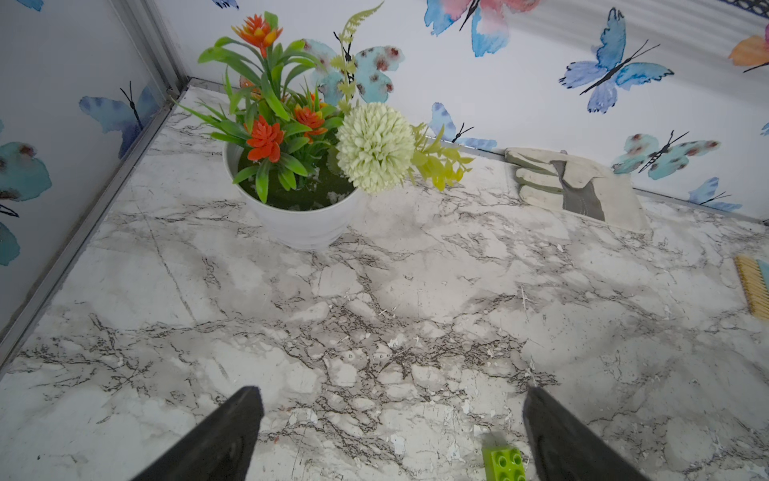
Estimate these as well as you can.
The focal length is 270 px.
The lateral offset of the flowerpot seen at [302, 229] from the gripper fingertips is 8 centimetres to the left.
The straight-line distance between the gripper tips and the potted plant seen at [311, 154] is 19 centimetres.
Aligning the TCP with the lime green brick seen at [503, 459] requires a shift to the right.
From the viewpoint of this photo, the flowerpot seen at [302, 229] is 25 centimetres away.
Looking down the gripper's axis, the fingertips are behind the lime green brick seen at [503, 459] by 8 centimetres.
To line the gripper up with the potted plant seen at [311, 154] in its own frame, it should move 6 centimetres to the left and 5 centimetres up.
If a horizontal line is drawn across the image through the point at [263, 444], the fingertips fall above it.
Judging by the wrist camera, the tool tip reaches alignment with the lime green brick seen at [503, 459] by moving down.
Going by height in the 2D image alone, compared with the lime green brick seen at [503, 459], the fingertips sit higher.
